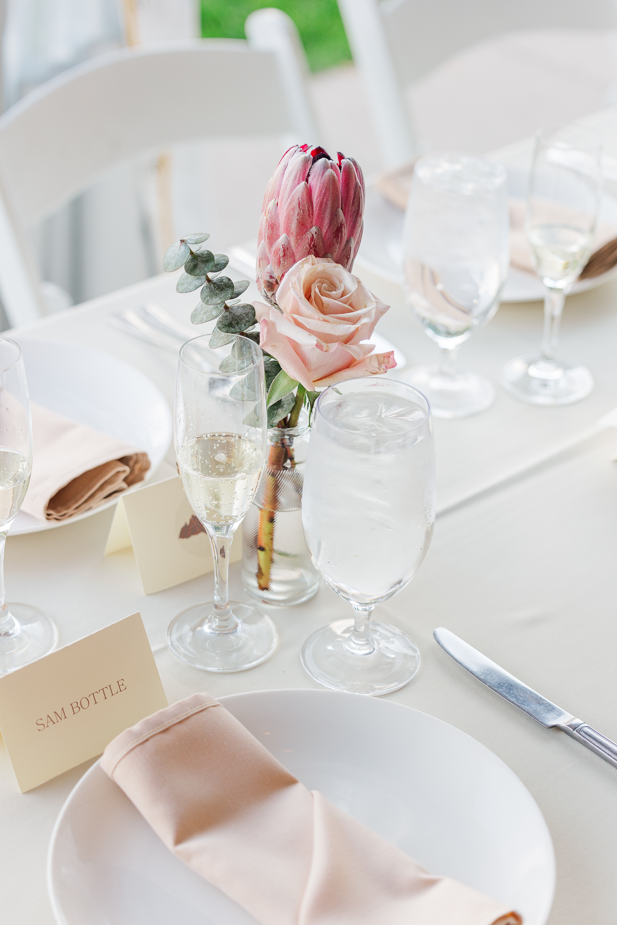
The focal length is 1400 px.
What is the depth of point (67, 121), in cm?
131.1
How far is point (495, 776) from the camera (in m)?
0.694
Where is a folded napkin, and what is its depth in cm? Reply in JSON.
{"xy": [76, 467], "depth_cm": 87.5}
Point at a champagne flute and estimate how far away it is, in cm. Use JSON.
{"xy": [220, 496], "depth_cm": 75.7}
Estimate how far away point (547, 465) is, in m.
0.972
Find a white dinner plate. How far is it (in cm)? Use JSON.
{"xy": [94, 404], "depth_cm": 101.6}
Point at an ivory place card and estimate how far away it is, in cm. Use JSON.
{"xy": [163, 535], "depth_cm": 83.8}
